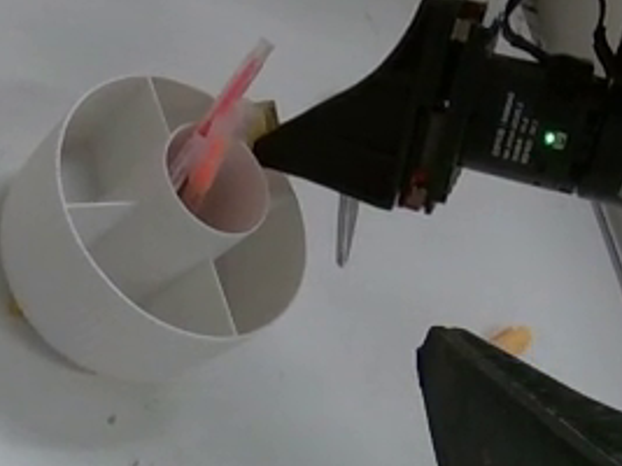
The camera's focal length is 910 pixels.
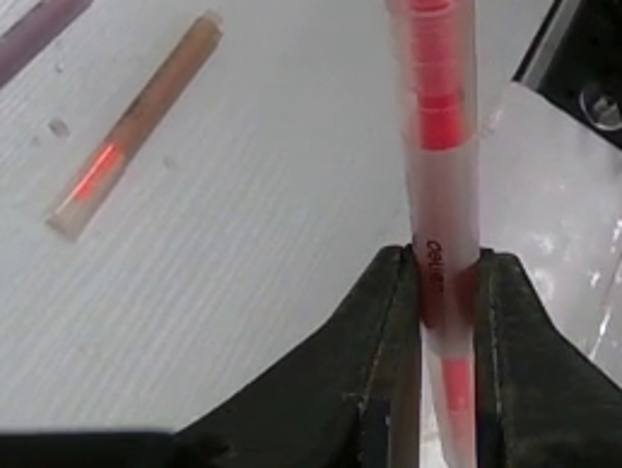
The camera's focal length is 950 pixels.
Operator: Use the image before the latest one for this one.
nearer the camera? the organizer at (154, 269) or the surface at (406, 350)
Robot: the organizer at (154, 269)
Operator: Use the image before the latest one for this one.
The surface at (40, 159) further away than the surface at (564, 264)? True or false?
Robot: false
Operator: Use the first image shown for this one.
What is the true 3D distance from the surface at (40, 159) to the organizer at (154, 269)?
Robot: 78 mm
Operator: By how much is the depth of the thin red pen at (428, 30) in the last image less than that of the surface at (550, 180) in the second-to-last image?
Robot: 329 mm
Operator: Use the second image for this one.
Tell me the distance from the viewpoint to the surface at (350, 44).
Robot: 463 mm
